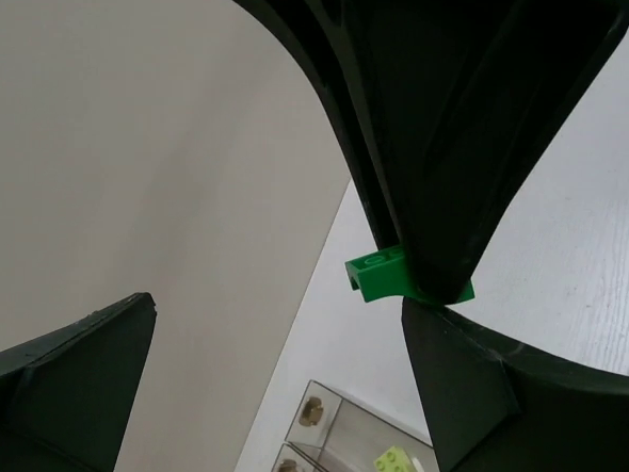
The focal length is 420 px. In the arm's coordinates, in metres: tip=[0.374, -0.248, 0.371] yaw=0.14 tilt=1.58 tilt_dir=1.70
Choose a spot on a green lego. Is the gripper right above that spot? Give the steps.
Green lego: pixel (378, 274)
Where the gripper would land: (581, 467)
Error right in the image ≈ 0.045 m (measured in the arm's xy plane; from this camera angle, the point appears left of the landing spot)
Error up in the image ≈ -0.011 m (measured in the arm's xy plane; from this camera angle, the point appears above the landing spot)
Image right, in the arm's axes = (cos(yaw), sin(yaw)) = (cos(0.14), sin(0.14)) = (0.990, 0.140)
Image up, in the arm's axes = (-sin(yaw), cos(yaw)) = (-0.140, 0.990)
Move = error right * image right + error up * image up = 0.045 * (0.990, 0.140) + (-0.011) * (-0.140, 0.990) = (0.046, -0.005) m
Target = tip + move = (0.374, -0.248) + (0.046, -0.005) = (0.420, -0.253) m
Length of the move = sqrt(0.046^2 + (-0.005)^2) = 0.046 m
Lined up (within 0.02 m)? 0.046 >= 0.02, so no
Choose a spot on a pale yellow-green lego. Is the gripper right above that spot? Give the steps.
Pale yellow-green lego: pixel (396, 468)
Where the gripper would land: (581, 467)
Error right in the image ≈ -0.160 m
Error up in the image ≈ 0.021 m
Image right, in the arm's axes = (cos(yaw), sin(yaw)) = (cos(0.14), sin(0.14)) = (0.990, 0.140)
Image up, in the arm's axes = (-sin(yaw), cos(yaw)) = (-0.140, 0.990)
Move = error right * image right + error up * image up = -0.160 * (0.990, 0.140) + 0.021 * (-0.140, 0.990) = (-0.161, -0.002) m
Target = tip + move = (0.374, -0.248) + (-0.161, -0.002) = (0.213, -0.250) m
Length of the move = sqrt((-0.161)^2 + (-0.002)^2) = 0.161 m
Lined up (within 0.02 m)? 0.161 >= 0.02, so no
